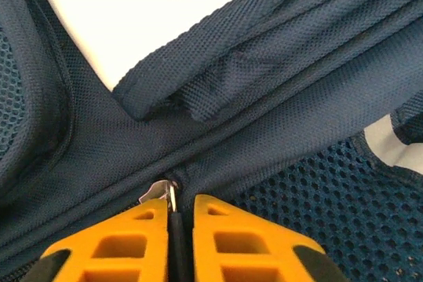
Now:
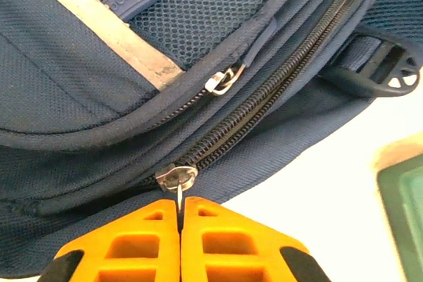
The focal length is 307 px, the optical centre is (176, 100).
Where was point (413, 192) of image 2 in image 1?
out of view
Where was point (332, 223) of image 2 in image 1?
out of view
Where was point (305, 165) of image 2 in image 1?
out of view
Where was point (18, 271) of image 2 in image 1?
out of view
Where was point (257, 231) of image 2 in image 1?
on the gripper
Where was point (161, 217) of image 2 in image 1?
on the gripper
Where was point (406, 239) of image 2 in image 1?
out of view
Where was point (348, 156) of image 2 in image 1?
out of view
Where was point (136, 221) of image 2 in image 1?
on the gripper
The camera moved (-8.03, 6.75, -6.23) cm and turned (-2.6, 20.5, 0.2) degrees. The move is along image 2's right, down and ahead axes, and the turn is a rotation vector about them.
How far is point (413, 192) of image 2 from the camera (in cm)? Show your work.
In image 1: out of view, so can't triangulate
Depth by eye ≈ 19.1 cm
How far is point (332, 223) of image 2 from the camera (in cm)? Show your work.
In image 1: out of view, so can't triangulate
Depth by eye ≈ 20.1 cm
